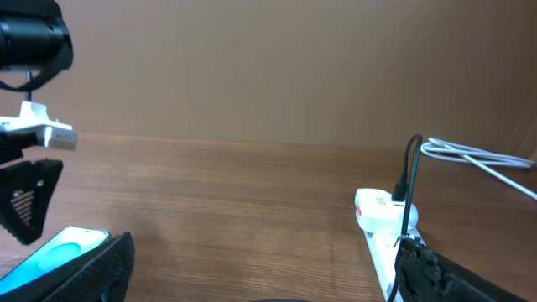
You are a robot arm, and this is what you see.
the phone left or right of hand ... left
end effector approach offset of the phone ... 18 centimetres
